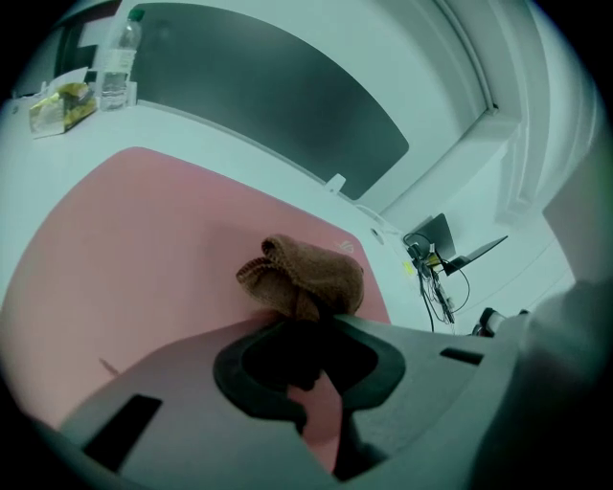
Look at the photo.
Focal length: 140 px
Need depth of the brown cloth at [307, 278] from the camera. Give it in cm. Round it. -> about 10 centimeters
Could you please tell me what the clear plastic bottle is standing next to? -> The bottle is next to a yellow and white box or packet.
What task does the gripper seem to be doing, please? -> Handling a crumpled brown cloth
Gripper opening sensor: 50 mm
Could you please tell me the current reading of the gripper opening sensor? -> 50 mm
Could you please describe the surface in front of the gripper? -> A white table with a pink mat
